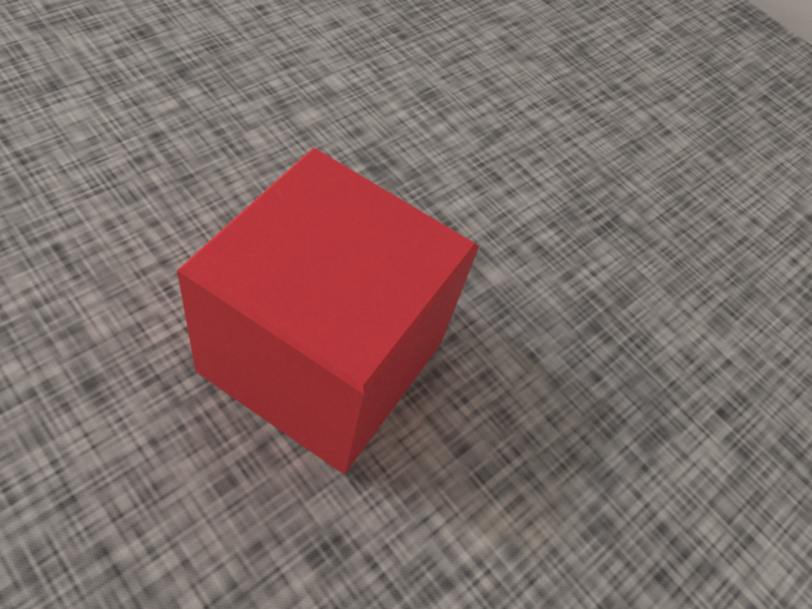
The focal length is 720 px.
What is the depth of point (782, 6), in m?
0.42
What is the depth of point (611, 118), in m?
0.33
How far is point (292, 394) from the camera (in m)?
0.20
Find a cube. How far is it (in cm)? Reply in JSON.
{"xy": [323, 304], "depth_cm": 18.4}
